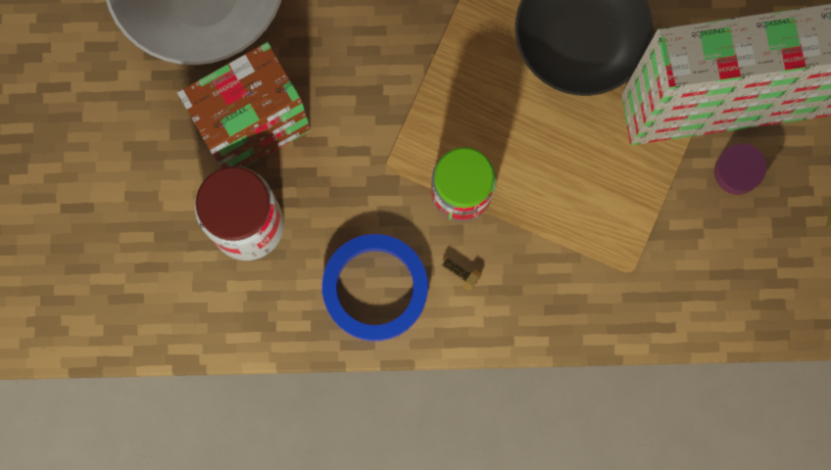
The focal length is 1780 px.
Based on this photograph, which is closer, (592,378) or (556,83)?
(556,83)

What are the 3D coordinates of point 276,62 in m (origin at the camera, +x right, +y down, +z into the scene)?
(-0.127, -0.158, 1.632)

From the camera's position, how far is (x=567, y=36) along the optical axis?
70.57 inches

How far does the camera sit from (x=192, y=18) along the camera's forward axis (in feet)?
5.90

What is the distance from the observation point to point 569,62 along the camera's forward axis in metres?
1.79

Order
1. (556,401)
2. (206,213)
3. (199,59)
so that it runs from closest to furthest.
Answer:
(206,213) → (199,59) → (556,401)

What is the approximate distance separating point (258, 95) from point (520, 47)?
0.29 m

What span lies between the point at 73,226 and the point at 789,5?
0.75 m

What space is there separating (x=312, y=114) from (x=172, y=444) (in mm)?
859

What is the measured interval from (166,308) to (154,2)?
0.31 m

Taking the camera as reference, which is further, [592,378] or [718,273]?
[592,378]

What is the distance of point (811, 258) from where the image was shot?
1771 millimetres

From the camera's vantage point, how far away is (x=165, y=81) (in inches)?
70.62

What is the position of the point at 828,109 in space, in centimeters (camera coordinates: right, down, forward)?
(40.4, -12.3, 174.2)

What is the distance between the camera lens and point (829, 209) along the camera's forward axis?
5.820ft

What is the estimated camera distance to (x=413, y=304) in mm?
1741

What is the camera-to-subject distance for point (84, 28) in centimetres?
180.1
